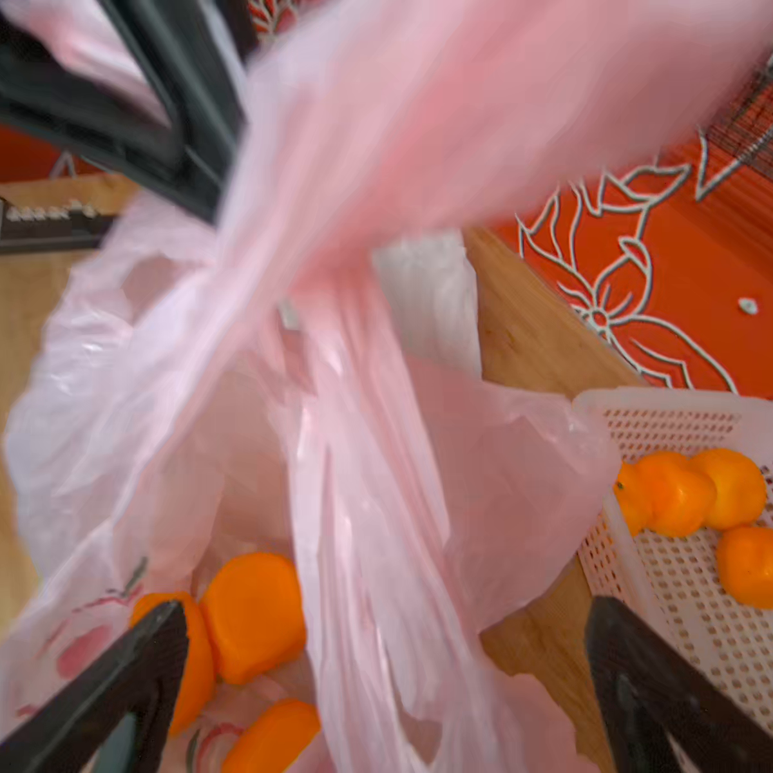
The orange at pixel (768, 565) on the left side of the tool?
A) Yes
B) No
B
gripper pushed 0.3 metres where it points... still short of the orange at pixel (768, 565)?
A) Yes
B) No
B
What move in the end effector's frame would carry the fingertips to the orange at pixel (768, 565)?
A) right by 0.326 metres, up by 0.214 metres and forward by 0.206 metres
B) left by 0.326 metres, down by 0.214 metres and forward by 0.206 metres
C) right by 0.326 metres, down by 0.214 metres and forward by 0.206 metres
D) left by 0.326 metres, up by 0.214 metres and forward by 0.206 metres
C
